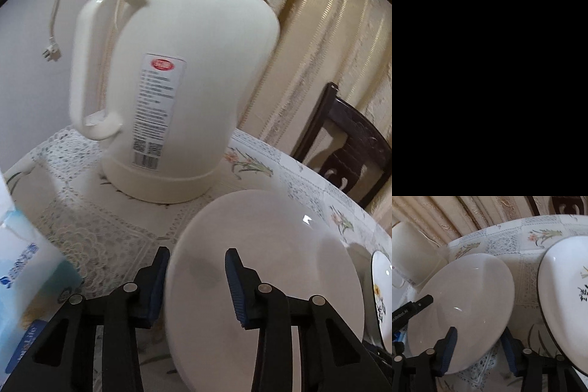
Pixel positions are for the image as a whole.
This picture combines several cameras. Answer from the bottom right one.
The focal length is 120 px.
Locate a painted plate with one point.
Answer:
[587,310]

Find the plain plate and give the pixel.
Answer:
[463,302]

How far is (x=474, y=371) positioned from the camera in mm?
112

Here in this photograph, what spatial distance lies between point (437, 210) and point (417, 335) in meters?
0.654

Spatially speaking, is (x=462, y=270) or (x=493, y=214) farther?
(x=493, y=214)

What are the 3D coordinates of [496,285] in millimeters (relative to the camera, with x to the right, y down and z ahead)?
(8, -11, 151)

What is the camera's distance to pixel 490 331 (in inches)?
4.51

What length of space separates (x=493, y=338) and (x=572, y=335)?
0.084 meters

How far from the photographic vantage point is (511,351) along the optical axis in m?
0.079

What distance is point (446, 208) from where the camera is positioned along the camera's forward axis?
0.462m

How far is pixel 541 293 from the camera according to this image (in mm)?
99

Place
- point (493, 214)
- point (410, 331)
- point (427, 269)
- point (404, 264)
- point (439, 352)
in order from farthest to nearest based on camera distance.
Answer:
1. point (493, 214)
2. point (427, 269)
3. point (404, 264)
4. point (410, 331)
5. point (439, 352)

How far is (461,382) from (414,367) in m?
0.081

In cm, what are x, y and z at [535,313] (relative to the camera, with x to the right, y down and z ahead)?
(5.3, 2.2, 12.5)

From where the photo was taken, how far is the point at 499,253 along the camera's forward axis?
0.220 meters

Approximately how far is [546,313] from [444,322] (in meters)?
0.153

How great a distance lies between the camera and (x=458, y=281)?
7.99 inches

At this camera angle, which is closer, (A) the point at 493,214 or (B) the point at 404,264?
(B) the point at 404,264

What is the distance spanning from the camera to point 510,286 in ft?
0.411
